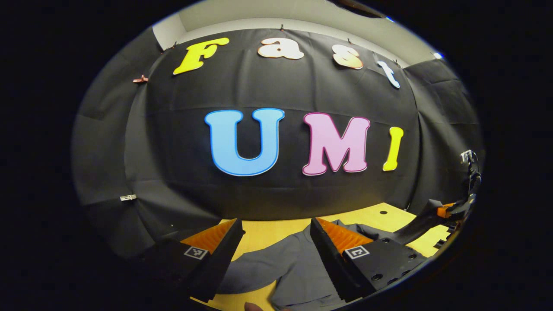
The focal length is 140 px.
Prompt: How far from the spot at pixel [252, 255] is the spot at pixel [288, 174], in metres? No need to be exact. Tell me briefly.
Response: The 3D distance between the spot at pixel [288, 174] and the spot at pixel [252, 255] comes to 0.42m.

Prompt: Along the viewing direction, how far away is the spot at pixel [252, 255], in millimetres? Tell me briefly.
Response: From the viewpoint of this photo, the spot at pixel [252, 255] is 401mm away.

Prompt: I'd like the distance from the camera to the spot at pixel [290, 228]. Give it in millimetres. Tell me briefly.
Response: In camera coordinates, the spot at pixel [290, 228] has a depth of 605mm.

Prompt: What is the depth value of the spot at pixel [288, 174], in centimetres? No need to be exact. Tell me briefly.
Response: In this image, the depth of the spot at pixel [288, 174] is roughly 61cm.

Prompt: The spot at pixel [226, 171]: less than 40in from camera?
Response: yes

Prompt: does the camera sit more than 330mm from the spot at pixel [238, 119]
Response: yes

